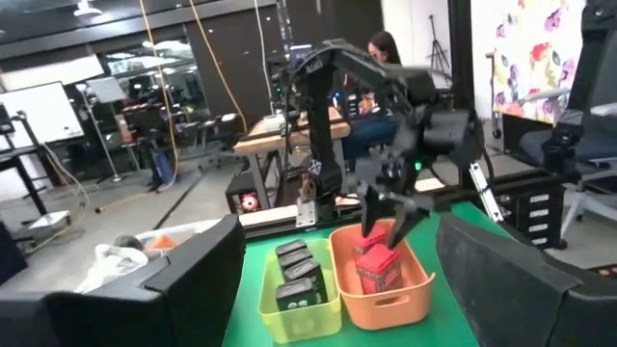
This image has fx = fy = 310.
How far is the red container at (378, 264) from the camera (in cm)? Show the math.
Actual span ≈ 7.2 cm
Opposite edges: (358, 272), (399, 264)
Span in the image = √((399 − 358)² + (272 − 264)²) = 42 px
Distance = focal length × actual span / span in the image = 310 × 7.2 / 42 = 53.1 cm
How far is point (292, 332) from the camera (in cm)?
47.6
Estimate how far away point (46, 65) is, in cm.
432.5
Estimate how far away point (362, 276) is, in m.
0.527
